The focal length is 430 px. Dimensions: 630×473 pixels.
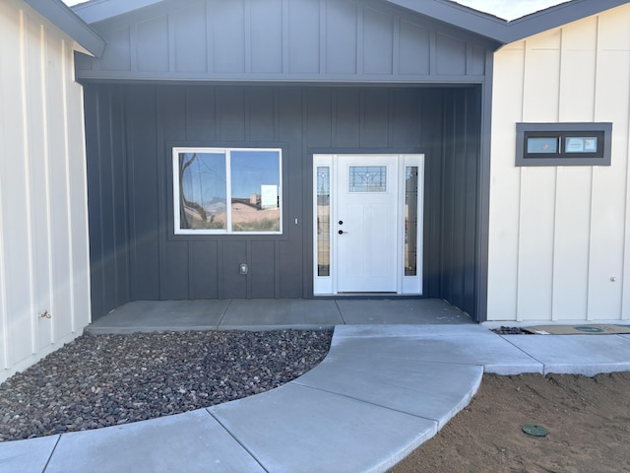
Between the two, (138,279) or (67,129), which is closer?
(67,129)

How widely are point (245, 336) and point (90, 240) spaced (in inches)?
91.3

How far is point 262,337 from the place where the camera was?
5.11 meters

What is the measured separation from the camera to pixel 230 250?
22.4 ft

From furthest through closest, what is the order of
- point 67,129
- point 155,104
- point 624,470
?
point 155,104
point 67,129
point 624,470

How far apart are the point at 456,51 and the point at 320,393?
422cm

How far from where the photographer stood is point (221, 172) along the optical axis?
6.75 metres

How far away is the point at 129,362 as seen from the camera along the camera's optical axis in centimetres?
436

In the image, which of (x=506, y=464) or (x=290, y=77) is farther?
(x=290, y=77)

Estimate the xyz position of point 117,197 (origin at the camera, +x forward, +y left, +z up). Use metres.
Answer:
(6.25, 2.85, 0.56)

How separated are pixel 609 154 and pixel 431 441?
4447 mm

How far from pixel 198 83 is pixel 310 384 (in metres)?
3.68

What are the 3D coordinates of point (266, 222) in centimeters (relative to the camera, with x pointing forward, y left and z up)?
(686, 77, 23)

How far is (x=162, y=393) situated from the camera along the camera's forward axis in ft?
11.9

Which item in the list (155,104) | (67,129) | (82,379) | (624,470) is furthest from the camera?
(155,104)

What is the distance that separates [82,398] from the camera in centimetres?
354

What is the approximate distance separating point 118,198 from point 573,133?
242 inches

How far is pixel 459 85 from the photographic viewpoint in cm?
536

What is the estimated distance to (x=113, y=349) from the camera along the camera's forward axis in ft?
15.5

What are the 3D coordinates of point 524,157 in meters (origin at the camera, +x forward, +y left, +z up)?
(5.33, -2.58, 0.98)

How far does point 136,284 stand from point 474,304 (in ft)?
16.3

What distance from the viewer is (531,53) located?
5.25m

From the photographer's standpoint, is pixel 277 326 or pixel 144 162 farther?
pixel 144 162
